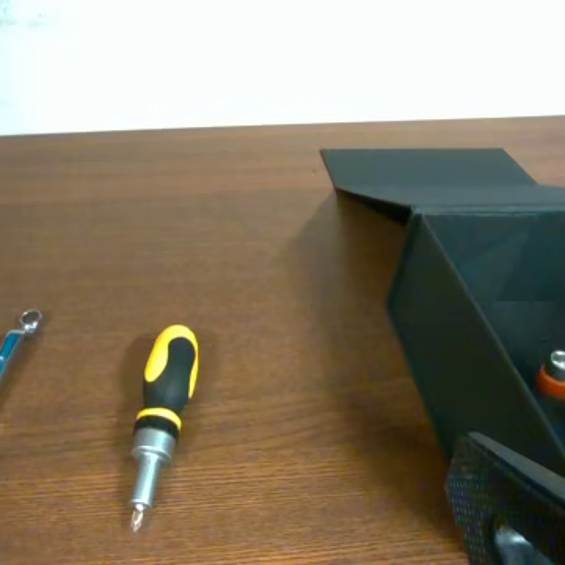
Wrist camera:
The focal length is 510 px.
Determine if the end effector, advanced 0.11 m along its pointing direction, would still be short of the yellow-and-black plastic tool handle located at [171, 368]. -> Yes.
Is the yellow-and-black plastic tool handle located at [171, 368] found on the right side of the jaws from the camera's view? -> No.
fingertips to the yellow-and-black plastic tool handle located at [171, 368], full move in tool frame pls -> Left by 0.022 m, down by 0.096 m, forward by 0.166 m.
